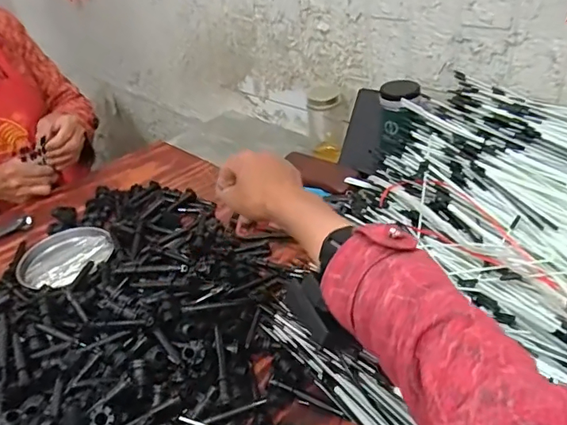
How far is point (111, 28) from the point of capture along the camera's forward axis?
1558 millimetres

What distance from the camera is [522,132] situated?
602mm

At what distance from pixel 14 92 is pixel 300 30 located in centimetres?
67.5

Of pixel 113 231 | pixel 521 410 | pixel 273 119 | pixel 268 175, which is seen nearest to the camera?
pixel 521 410

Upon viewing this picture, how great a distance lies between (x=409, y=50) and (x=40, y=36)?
1.482 m

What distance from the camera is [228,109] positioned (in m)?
1.244

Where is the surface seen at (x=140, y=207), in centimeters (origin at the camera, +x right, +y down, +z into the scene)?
(-25.0, -0.9, 85.1)

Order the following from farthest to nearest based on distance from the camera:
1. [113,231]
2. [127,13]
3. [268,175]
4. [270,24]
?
[127,13]
[270,24]
[113,231]
[268,175]

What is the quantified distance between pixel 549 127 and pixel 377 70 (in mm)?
337

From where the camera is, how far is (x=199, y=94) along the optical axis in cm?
132.3

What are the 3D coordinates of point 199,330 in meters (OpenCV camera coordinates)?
(-0.097, 0.136, 0.556)

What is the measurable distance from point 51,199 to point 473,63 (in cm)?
79.0

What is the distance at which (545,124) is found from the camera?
600 millimetres

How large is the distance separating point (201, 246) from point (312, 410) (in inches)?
11.41

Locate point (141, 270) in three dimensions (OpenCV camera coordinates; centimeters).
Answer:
(-18.8, 7.7, 64.2)

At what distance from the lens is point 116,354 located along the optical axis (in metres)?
0.529

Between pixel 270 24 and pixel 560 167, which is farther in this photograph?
pixel 270 24

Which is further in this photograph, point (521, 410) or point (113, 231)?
point (113, 231)

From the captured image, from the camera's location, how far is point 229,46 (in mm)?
1127

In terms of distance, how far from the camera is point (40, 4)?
1664 millimetres

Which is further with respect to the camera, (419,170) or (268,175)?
(419,170)

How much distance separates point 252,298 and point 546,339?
330 mm

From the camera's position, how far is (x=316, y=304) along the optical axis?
374 millimetres
